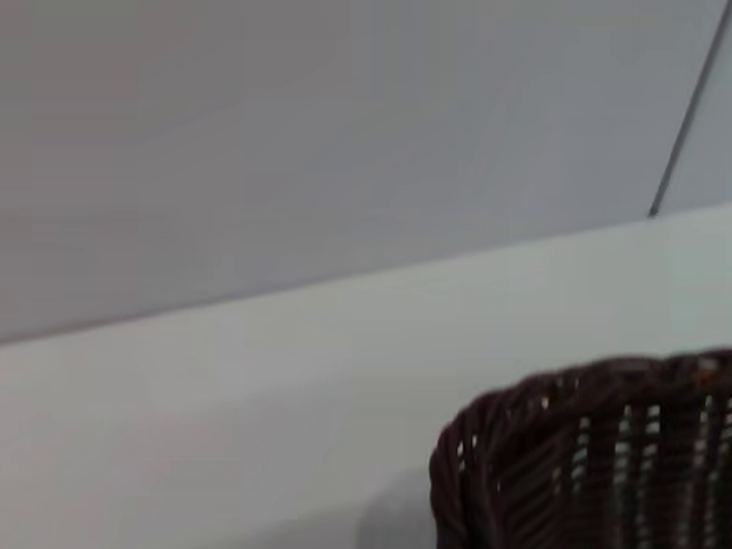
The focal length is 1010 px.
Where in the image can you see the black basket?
(651, 523)

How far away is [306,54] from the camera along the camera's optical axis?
16.81 inches

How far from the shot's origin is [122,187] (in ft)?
1.481

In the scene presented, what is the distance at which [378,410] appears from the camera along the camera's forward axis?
483mm

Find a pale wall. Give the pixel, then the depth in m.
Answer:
(233, 74), 0.424 m

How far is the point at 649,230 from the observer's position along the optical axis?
0.575 meters

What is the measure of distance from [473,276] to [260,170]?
0.465ft

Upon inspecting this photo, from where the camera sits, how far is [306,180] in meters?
0.479

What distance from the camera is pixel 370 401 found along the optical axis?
48.6cm

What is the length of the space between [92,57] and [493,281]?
245 millimetres

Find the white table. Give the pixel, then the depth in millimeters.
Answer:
[117,504], 439 millimeters

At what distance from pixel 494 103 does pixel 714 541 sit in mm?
214

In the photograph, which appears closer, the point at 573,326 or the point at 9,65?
the point at 9,65

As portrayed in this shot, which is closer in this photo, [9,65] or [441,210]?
[9,65]

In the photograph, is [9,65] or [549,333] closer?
[9,65]

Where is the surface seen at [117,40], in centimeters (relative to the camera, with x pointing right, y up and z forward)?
(-9.7, 9.2, 39.8)

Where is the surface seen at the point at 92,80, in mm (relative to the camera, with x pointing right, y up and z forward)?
(-110, 78, 407)

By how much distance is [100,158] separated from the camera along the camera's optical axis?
43.7cm

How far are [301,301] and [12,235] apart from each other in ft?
0.494

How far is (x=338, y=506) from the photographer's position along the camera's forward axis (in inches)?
17.45
